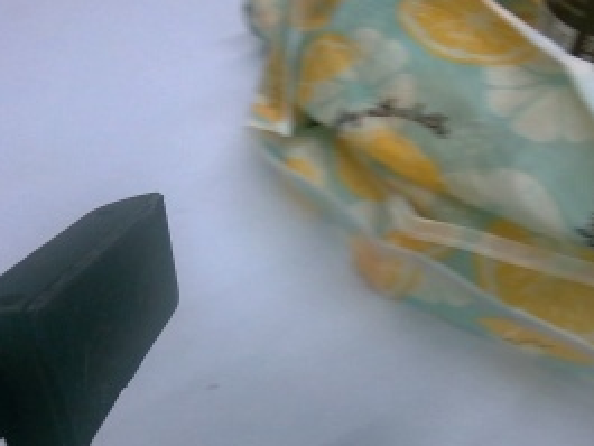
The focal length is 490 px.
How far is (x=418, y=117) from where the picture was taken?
143mm

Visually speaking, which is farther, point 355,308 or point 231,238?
point 231,238

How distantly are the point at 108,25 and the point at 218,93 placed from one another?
9.2 centimetres

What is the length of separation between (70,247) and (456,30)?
129 millimetres

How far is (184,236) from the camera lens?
0.591 ft

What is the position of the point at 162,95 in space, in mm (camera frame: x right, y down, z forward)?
(-61, -59, 236)

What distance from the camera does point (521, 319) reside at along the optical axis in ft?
0.419

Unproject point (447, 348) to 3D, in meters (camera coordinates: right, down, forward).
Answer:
(0.045, 0.038, 0.142)

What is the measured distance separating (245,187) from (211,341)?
0.065m

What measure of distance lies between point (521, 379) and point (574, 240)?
4.5 cm

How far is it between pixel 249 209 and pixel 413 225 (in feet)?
0.219

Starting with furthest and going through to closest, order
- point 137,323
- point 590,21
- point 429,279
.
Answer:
1. point 590,21
2. point 429,279
3. point 137,323

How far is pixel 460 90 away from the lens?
0.453ft

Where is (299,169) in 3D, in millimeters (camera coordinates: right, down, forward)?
(1, -20, 186)

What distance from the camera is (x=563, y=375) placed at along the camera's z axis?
0.432 feet

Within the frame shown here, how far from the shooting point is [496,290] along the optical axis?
142 millimetres

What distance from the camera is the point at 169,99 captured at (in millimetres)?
233

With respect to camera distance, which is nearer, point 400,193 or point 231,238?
point 400,193

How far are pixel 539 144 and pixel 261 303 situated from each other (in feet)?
0.316

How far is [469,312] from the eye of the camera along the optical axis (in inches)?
5.29

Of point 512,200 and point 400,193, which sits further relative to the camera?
point 400,193

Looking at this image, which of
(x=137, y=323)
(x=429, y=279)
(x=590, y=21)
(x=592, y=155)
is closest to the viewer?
(x=137, y=323)

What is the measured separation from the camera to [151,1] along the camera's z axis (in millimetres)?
296
